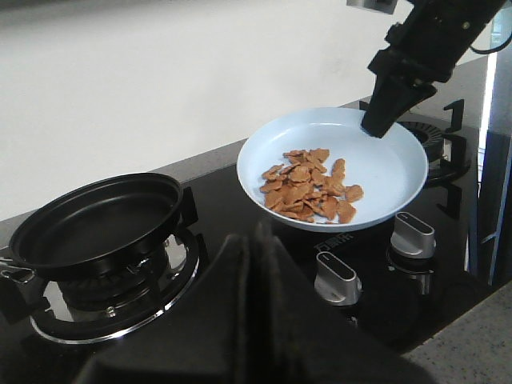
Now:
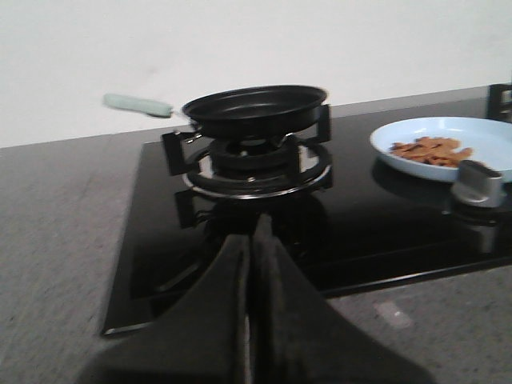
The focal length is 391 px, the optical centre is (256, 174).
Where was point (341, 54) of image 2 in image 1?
[198, 101]
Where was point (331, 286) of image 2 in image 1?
out of view
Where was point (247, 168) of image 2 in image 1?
[103, 298]
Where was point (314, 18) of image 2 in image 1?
[162, 70]
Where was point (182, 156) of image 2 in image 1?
[21, 298]
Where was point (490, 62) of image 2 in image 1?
[339, 84]
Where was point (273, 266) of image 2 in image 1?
on the gripper
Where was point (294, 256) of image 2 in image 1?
out of view
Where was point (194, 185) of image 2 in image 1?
[42, 330]
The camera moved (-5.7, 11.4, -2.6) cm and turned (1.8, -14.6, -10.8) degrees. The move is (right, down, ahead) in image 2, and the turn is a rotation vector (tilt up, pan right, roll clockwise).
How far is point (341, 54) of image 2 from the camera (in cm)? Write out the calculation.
In image 1: (198, 101)
Lens distortion: small
Corrected for the turn = (198, 101) rotated by (-1.8, 14.6, 10.8) degrees = (311, 114)
Shift in y = 114 − 54 = 60 px
Pixels from centre = 114 − 174 = -60 px
Depth = (focal length × move down − pixels from centre × move ahead) / shift = (391 × 11.4 − (-60) × (-2.6)) / 60 = (4457.4 − 156) / 60 = 4301.4 / 60 = 71.7 cm
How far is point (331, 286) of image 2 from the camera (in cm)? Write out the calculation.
In image 1: out of view, so can't triangulate
Depth ≈ 27.2 cm
